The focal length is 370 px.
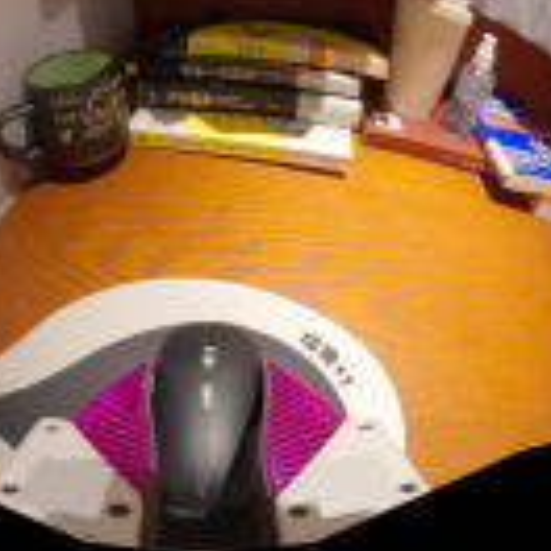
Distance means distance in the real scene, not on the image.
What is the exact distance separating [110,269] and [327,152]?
210mm

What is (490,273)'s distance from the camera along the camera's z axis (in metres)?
0.292

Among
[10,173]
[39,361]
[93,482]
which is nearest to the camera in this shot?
[93,482]

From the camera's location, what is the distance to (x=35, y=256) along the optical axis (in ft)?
0.761

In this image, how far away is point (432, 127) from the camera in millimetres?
379

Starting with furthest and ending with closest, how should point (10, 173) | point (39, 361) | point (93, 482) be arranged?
point (10, 173) > point (39, 361) > point (93, 482)

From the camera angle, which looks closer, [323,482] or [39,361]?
[323,482]

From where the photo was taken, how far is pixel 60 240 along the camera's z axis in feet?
0.803

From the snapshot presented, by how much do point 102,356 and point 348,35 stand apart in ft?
1.317

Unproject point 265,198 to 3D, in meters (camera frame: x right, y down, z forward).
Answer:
(-0.008, -0.064, 0.301)

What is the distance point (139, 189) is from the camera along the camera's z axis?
0.944ft

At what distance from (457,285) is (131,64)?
14.35 inches

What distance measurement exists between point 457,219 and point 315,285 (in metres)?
0.177

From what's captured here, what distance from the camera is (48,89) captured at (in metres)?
0.205

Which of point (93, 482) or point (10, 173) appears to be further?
point (10, 173)

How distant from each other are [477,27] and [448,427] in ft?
1.610

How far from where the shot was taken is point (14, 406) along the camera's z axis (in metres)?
0.167

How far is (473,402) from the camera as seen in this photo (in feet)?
0.718

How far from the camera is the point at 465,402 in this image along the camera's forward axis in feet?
0.715

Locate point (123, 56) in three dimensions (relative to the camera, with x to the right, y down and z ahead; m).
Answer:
(-0.195, -0.293, 0.394)

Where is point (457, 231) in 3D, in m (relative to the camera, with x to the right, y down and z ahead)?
(0.176, -0.035, 0.316)

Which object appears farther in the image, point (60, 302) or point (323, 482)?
point (60, 302)

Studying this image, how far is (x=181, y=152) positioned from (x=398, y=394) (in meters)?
0.277
